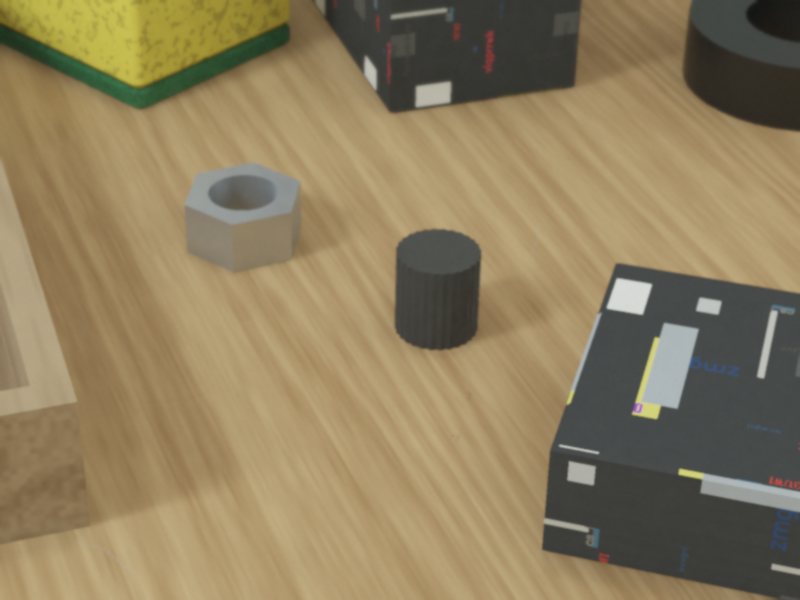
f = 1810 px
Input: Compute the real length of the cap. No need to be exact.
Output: roughly 0.03 m
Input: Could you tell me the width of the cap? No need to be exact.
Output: roughly 0.02 m
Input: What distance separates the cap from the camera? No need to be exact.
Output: roughly 0.40 m
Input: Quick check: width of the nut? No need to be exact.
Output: roughly 0.03 m
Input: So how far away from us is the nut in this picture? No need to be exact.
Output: roughly 0.43 m
